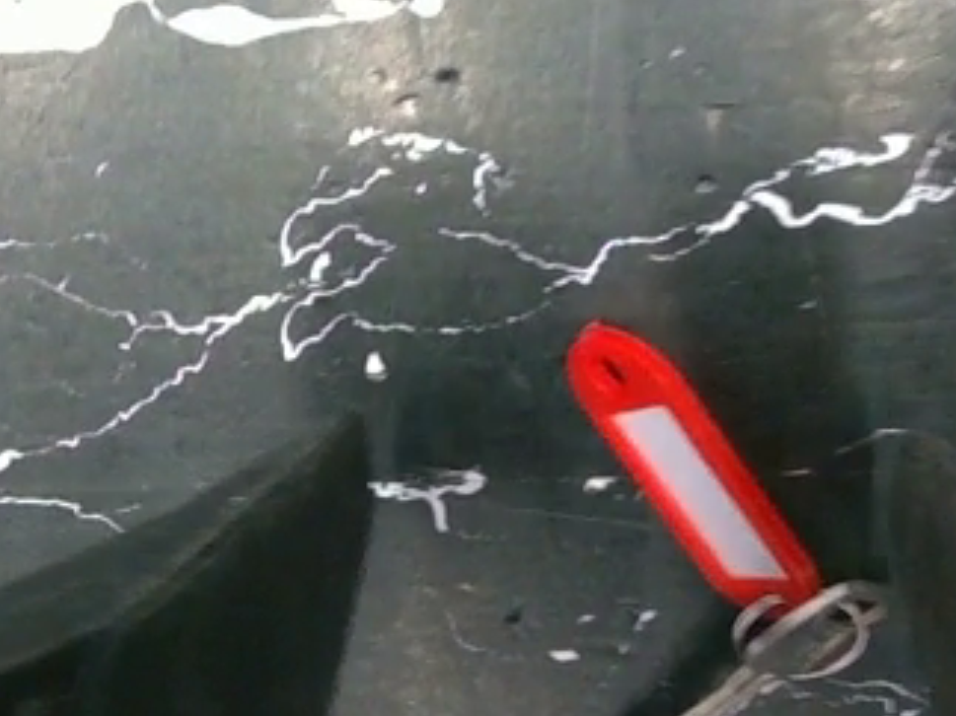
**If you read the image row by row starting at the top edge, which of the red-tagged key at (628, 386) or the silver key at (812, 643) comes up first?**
the red-tagged key

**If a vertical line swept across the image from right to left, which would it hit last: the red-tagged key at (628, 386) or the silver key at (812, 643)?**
the red-tagged key

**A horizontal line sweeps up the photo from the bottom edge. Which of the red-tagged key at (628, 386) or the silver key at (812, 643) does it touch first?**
the silver key

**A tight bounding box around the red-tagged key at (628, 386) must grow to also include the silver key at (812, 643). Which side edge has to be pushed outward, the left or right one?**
right

